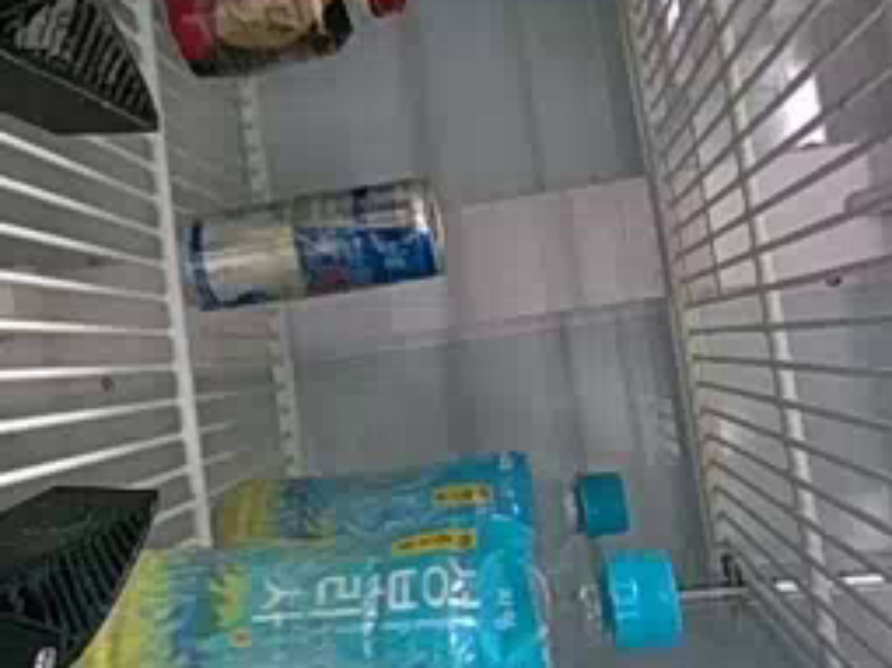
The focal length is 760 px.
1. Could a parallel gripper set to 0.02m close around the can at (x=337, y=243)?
no
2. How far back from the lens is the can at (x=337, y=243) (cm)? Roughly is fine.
37cm
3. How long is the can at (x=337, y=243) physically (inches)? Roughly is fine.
5in
